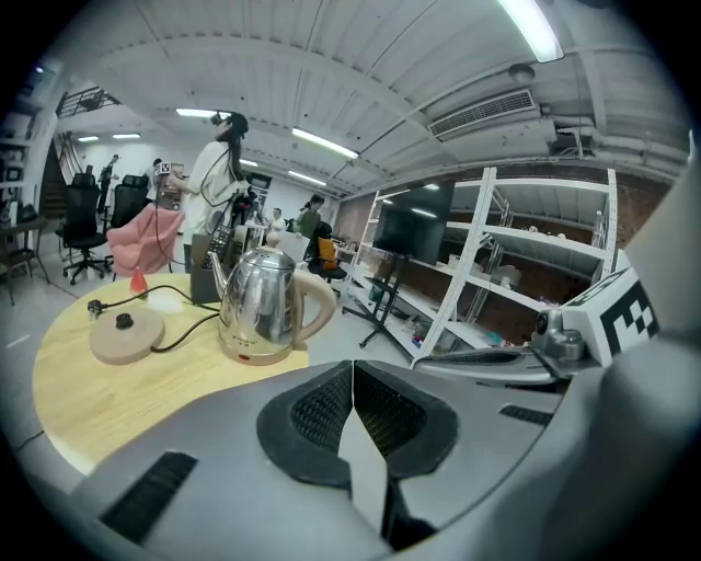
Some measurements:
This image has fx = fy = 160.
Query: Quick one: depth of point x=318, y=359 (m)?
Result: The z-distance from the camera to point x=318, y=359 is 1.27 metres.
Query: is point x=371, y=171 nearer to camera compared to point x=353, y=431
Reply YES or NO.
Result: NO.
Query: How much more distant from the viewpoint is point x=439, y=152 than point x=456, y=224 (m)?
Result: The range offset of point x=439, y=152 beyond point x=456, y=224 is 0.89 metres.
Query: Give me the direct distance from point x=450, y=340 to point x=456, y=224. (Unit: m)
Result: The segment joining point x=450, y=340 and point x=456, y=224 has a length of 1.30 metres.
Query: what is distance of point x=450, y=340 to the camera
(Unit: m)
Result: Point x=450, y=340 is at a depth of 1.71 metres.
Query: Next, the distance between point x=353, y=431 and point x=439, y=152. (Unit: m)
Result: The straight-line distance between point x=353, y=431 and point x=439, y=152 is 3.68 metres.
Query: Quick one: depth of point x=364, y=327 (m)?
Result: Seen from the camera, point x=364, y=327 lies at a depth of 2.05 metres.
